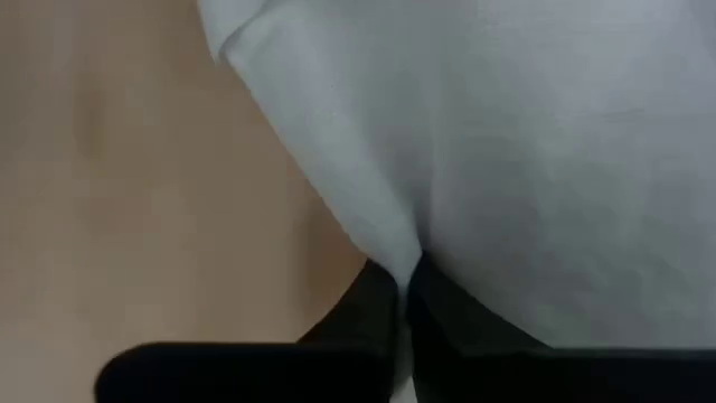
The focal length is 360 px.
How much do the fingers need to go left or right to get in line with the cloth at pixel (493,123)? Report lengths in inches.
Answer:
Right 1.1 inches
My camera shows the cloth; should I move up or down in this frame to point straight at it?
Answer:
Up
